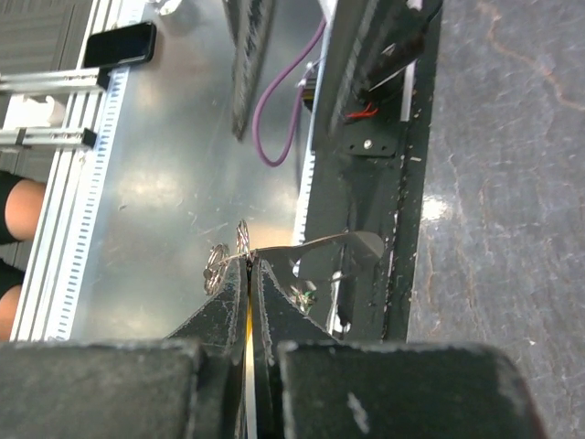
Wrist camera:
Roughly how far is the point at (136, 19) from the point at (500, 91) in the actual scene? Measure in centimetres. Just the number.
59.6
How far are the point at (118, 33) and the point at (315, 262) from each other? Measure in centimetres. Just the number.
53.5
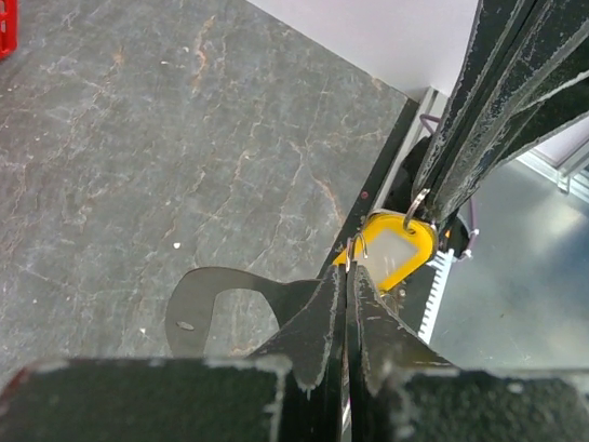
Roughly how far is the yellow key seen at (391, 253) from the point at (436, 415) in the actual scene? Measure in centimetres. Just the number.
12.4
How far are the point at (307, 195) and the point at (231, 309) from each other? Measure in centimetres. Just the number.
18.7
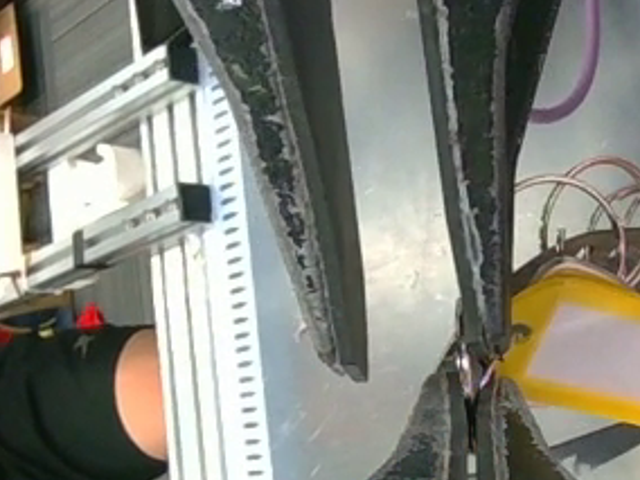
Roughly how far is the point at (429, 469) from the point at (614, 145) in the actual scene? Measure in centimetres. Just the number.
41.8
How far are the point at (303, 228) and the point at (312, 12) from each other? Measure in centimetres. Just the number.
3.0
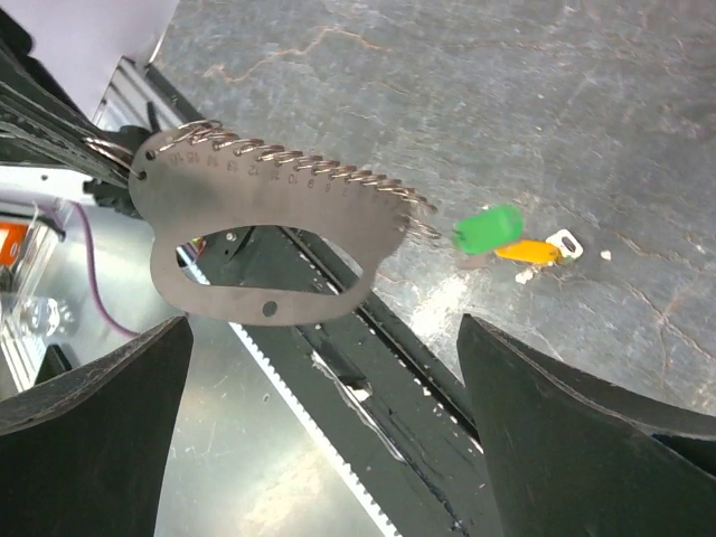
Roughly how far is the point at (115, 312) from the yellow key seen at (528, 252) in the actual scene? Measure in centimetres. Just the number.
57.5
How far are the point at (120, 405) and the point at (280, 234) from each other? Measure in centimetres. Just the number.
43.7
